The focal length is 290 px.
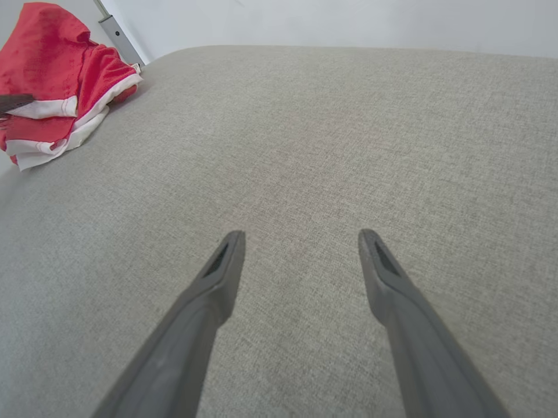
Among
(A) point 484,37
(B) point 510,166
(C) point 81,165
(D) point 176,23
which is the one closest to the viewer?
(B) point 510,166

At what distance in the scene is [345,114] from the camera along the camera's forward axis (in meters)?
0.206

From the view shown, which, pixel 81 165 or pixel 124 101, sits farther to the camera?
pixel 124 101

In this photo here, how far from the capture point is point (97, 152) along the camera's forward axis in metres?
0.300

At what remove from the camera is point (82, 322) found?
7.06 inches

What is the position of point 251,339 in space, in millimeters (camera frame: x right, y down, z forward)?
(-12, 60, 132)

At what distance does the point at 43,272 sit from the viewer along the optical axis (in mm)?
223

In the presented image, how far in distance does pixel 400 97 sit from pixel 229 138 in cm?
13.4

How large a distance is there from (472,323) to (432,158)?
0.300 feet

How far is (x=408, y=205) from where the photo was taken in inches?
5.54

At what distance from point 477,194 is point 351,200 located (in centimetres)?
6.3

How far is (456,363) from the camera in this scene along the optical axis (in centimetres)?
5.7

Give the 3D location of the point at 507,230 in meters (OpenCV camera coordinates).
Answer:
(0.103, 0.010, 0.117)

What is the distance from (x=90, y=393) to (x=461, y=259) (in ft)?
0.640

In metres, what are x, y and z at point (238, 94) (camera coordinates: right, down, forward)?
(-0.039, -0.112, 0.280)

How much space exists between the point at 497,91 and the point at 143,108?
1.128 ft

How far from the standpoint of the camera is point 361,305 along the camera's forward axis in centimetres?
12.1

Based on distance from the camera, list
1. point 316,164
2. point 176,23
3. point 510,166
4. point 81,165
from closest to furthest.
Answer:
point 510,166
point 316,164
point 81,165
point 176,23

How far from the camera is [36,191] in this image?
307 mm

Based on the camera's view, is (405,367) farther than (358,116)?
No

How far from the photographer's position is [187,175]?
0.220m

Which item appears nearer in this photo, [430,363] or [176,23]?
[430,363]

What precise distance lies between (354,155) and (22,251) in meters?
0.283
